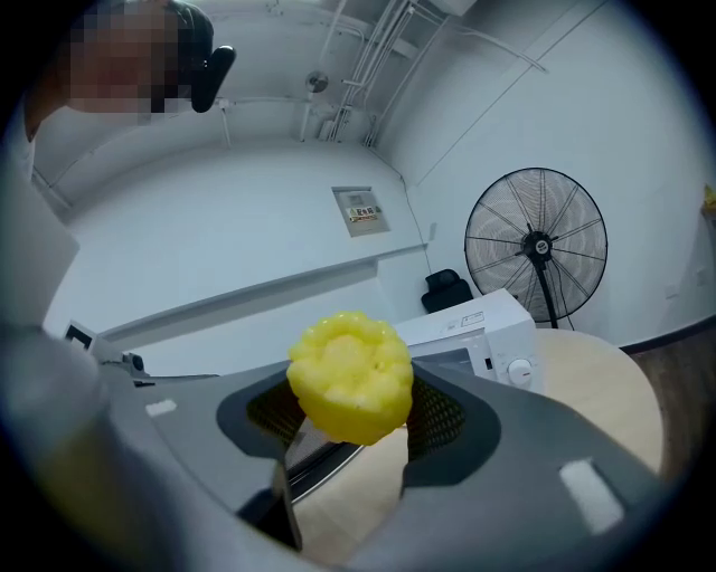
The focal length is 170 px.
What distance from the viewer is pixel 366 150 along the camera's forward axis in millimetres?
1790

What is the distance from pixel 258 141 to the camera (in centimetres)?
128.4

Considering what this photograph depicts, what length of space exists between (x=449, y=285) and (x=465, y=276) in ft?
0.746

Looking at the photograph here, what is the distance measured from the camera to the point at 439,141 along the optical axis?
1238 mm

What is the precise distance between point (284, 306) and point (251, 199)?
87.9 centimetres

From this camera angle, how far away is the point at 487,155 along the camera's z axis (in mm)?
954

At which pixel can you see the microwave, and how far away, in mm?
[471, 330], 267 mm

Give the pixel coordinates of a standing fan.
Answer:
(538, 246)

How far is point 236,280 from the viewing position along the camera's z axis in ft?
3.095

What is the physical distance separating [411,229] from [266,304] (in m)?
1.465

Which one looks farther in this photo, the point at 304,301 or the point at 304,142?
the point at 304,142

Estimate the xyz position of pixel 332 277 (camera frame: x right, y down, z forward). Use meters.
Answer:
(-0.204, -0.033, 1.345)

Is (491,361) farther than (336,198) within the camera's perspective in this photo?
No

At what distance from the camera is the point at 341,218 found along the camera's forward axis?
1.361 m

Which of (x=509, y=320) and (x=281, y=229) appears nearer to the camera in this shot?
(x=509, y=320)

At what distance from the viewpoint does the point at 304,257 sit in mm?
1153

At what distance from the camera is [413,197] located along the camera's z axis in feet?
5.556

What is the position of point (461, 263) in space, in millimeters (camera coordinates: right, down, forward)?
(993, -179, 1473)

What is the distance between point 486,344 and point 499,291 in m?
0.272
